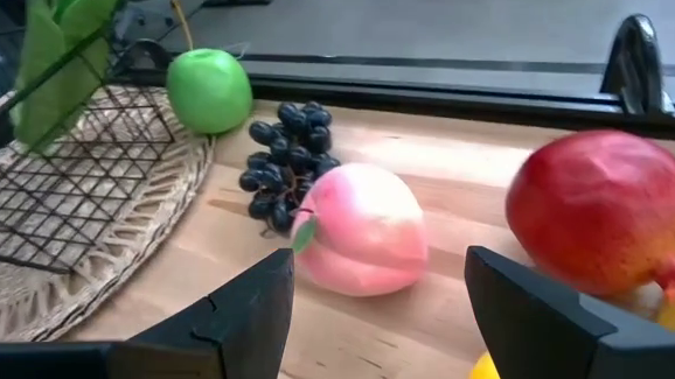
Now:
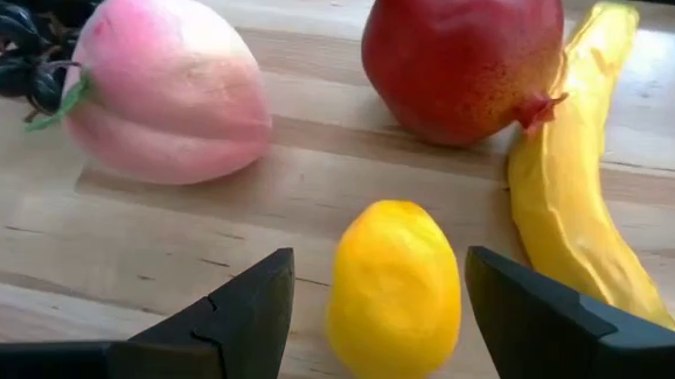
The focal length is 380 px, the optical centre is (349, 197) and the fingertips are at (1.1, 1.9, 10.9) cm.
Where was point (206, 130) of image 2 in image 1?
[382, 261]
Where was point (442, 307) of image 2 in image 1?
out of view
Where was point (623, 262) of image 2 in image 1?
out of view
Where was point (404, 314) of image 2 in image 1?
out of view
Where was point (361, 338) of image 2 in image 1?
out of view
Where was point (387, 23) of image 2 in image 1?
[525, 195]
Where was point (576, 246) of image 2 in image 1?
out of view
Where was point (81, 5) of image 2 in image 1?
[308, 162]
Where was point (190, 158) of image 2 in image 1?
[368, 279]
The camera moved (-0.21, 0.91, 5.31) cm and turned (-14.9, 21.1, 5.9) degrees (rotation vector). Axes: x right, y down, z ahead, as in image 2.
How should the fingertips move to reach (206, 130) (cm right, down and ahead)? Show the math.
Same point in image 1: (382, 261)
Lens distortion: small
With the camera's turn undone = (382, 261) rotated by (14.9, -21.1, -5.9) degrees = (240, 165)
Parallax in y = 165 − 130 = 35 px
Pixels from centre = 165 − 197 = -32 px
Depth = (focal length × move down − pixels from centre × move ahead) / parallax = (380 × 0.91 − (-32) × 5.31) / 35 = (345.8 − (-169.92)) / 35 = 515.72 / 35 = 14.7 cm
Right of the camera = (x − centre x) × depth / focal length = (206 − 349) × 14.7 / 380 = -5.5 cm
Down from the camera = (y − centre y) × depth / focal length = (130 − 197) × 14.7 / 380 = -2.6 cm
From the fingertips = (right, down, depth) − fingertips = (-5.5, -2.6, 14.7) − (1.1, 1.9, 10.9) = (-6.6, -4.5, 3.8) cm
If I closed now, would that point be between the fingertips? no
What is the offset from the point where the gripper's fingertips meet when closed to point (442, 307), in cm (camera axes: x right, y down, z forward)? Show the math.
Same point in image 1: out of view, so can't triangulate
Depth ≈ 12.3 cm
Right of the camera = (x − centre x) × depth / focal length = (442 − 349) × 12.3 / 380 = 3.0 cm
Down from the camera = (y − centre y) × depth / focal length = (307 − 197) × 12.3 / 380 = 3.6 cm
From the fingertips = (right, down, depth) − fingertips = (3.0, 3.6, 12.3) − (1.1, 1.9, 10.9) = (1.9, 1.7, 1.4) cm
If I closed now, would that point be between the fingertips? no
